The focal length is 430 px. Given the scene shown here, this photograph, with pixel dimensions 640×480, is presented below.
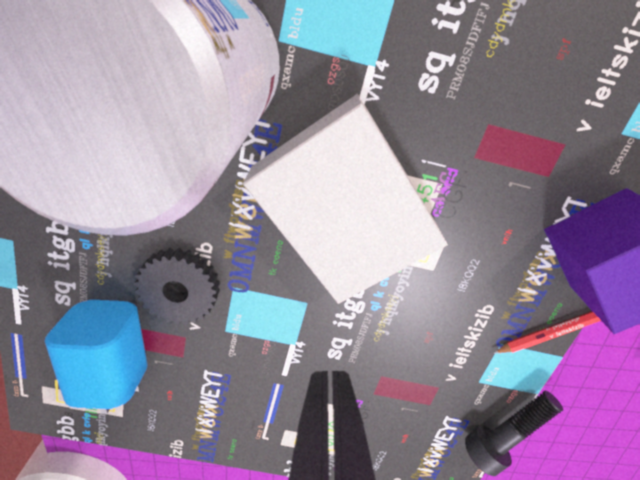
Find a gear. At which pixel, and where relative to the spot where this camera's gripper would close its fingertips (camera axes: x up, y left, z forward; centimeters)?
[171, 298], offset (0.4, 9.2, 13.3)

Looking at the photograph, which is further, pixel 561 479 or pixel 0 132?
pixel 561 479

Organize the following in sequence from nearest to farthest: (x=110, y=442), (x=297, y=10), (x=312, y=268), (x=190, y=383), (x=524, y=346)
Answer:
(x=297, y=10), (x=312, y=268), (x=524, y=346), (x=190, y=383), (x=110, y=442)

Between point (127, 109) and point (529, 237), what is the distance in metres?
0.221

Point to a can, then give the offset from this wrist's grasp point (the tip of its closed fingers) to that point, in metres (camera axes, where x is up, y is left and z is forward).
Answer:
(127, 105), offset (0.068, 0.045, -0.029)

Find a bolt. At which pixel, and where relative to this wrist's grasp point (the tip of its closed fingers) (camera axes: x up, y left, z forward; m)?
(509, 434), offset (-0.093, -0.125, 0.166)

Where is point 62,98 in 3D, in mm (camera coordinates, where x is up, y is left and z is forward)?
(31, 56, 93)

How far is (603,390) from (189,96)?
0.333 metres

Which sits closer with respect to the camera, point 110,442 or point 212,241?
point 212,241

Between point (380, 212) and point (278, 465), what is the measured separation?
24.1 centimetres

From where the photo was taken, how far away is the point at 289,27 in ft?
0.639

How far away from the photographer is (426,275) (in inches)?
10.04

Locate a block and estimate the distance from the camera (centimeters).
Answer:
(604, 258), 19.9 centimeters

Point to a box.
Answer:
[345, 202]

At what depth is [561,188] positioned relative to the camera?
0.229m

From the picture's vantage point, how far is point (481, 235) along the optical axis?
0.794 feet

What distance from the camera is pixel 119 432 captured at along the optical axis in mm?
323

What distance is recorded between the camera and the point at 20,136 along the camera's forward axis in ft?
0.317

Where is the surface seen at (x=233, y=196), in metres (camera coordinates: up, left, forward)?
(0.024, 0.047, 0.233)

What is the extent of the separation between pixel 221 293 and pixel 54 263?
0.329 feet

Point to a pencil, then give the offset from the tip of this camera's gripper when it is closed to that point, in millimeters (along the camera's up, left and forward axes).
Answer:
(549,332), offset (-19, -140, 144)

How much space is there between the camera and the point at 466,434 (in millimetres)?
318

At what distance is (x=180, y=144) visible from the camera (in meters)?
0.097
